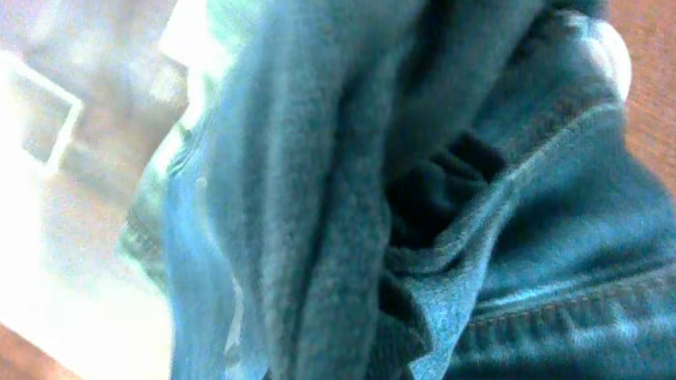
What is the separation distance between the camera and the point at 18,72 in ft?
1.166

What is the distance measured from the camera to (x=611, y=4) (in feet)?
0.982

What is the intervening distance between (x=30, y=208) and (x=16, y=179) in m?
0.027

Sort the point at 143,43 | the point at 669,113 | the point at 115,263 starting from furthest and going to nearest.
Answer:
the point at 115,263
the point at 143,43
the point at 669,113

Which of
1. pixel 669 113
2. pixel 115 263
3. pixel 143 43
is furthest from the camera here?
pixel 115 263

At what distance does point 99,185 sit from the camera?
14.23 inches

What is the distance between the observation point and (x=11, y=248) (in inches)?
15.02

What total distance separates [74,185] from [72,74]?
93 mm

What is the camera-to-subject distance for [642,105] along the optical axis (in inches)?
12.03

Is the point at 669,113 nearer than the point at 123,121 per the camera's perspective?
Yes

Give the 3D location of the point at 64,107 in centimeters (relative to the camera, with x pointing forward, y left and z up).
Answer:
(35.5, 23.0, 7.0)

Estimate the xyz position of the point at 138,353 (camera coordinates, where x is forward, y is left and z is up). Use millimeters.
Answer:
(382, 180, -148)

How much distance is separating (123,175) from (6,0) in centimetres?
17.4

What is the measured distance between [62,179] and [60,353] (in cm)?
16.7

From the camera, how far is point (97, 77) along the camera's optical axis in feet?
1.140

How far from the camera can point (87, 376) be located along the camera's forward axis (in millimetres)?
392

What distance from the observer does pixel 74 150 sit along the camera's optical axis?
0.359 meters

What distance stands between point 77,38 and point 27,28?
47 millimetres

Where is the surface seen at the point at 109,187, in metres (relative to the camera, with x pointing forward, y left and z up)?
(0.361, 0.194, 0.002)

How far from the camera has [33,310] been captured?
389 mm

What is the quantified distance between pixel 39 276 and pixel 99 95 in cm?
17.8

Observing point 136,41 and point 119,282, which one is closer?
point 136,41
